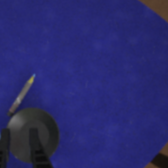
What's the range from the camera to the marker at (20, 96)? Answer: 44.3 centimeters
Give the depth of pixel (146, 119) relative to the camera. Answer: 43.3 centimeters
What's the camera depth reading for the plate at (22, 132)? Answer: 43.3 centimeters
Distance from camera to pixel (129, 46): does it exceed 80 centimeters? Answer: no
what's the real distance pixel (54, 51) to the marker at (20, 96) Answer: 15.3 centimeters
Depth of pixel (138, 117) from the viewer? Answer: 43.5 centimeters
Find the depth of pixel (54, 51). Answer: 48.0 centimeters
